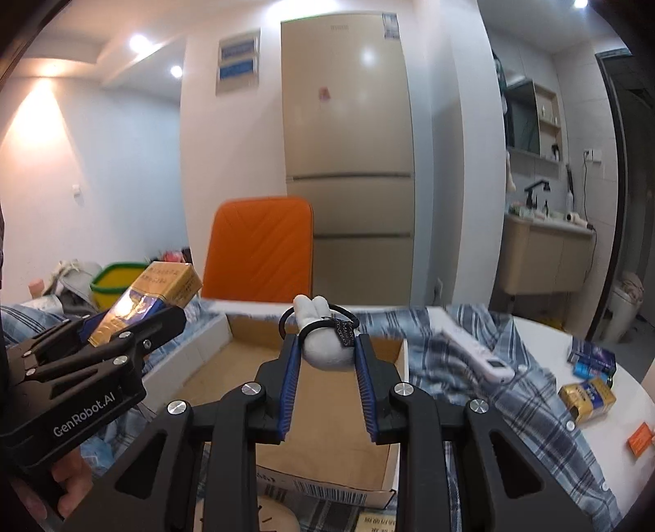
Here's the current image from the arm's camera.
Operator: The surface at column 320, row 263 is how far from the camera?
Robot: About 1065 millimetres.
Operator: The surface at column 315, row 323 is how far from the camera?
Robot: About 125 millimetres.
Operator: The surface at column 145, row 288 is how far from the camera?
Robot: About 141 millimetres.
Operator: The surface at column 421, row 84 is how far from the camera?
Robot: About 1136 millimetres.
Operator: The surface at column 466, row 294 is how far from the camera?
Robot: About 1127 millimetres.
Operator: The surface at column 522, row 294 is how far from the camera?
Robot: About 1085 millimetres.
